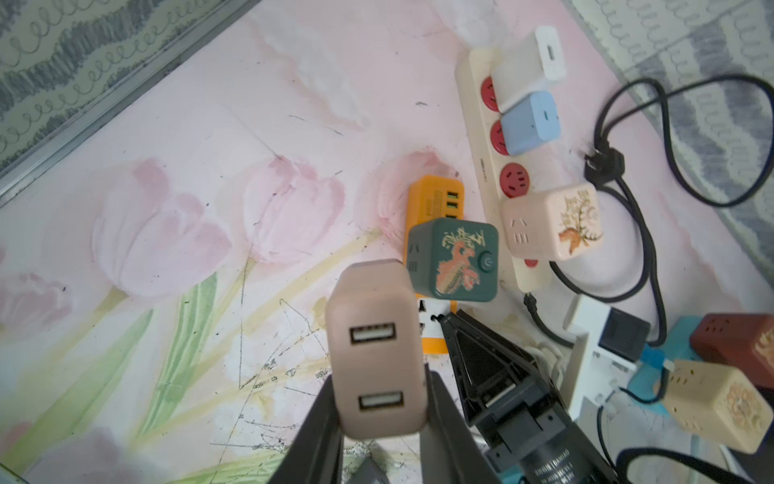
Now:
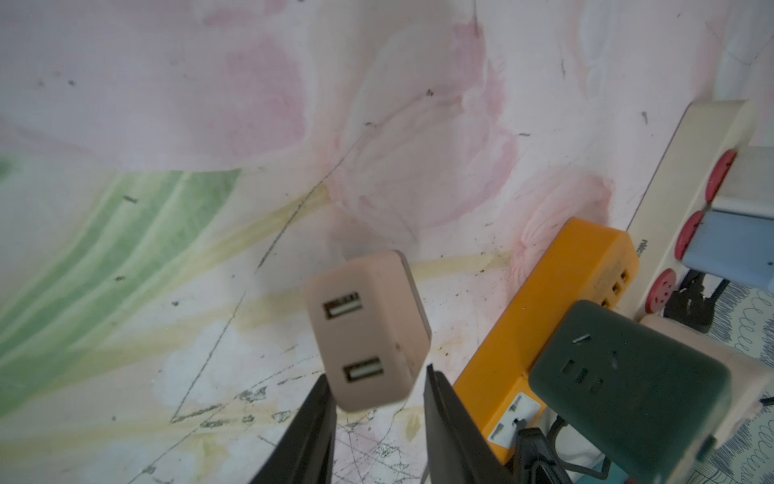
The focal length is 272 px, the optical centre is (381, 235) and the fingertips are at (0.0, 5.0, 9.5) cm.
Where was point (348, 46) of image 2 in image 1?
[231, 204]
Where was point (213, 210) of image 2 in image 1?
[214, 291]
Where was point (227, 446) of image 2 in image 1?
[271, 396]
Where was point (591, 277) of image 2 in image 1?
[418, 211]
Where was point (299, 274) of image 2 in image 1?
[260, 299]
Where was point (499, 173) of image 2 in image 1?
[337, 197]
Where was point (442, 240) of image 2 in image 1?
[326, 246]
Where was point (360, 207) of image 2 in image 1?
[272, 256]
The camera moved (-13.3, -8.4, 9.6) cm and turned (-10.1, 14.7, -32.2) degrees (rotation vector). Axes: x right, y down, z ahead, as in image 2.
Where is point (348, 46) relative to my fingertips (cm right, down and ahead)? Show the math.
In image 1: (231, 204)
Lens distortion: small
With the camera's turn undone = (231, 204) rotated by (10.1, -14.7, 32.2) degrees = (180, 25)
Shift in x = 180 − 348 = -168 px
Pixels from centre = 180 − 381 = -201 px
Depth = (focal length × move right − pixels from centre × move ahead) ÷ shift = (272 × (-13.3) − (-201) × 9.6) ÷ (-168) = (-3617.6 − (-1929.6)) ÷ (-168) = -1688 ÷ (-168) = 10.0 cm
Right of the camera ≈ -1.2 cm
Down from the camera ≈ -6.5 cm
From the fingertips = (right, down, depth) − fingertips = (-1.2, -6.5, 10.0) − (0.0, 5.0, 9.5) = (-1.2, -11.5, 0.5) cm
Would closing now pinch that exact spot? no
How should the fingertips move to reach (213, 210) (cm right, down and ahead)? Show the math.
In image 1: (214, 291)
Lens distortion: small
With the camera's turn undone = (214, 291) rotated by (10.1, -14.7, 32.2) degrees = (106, 108)
Shift in x = 106 − 213 = -107 px
Pixels from centre = 106 − 381 = -275 px
Depth = (focal length × move right − pixels from centre × move ahead) ÷ shift = (272 × (-13.3) − (-275) × 9.6) ÷ (-107) = (-3617.6 − (-2640)) ÷ (-107) = -977.6 ÷ (-107) = 9.1 cm
Right of the camera = (x − centre x) × depth ÷ focal length = (213 − 381) × 9.1 ÷ 272 = -5.6 cm
Down from the camera = (y − centre y) × depth ÷ focal length = (210 − 235) × 9.1 ÷ 272 = -0.8 cm
From the fingertips = (right, down, depth) − fingertips = (-5.6, -0.8, 9.1) − (0.0, 5.0, 9.5) = (-5.6, -5.8, -0.4) cm
Would closing now pinch that exact spot? no
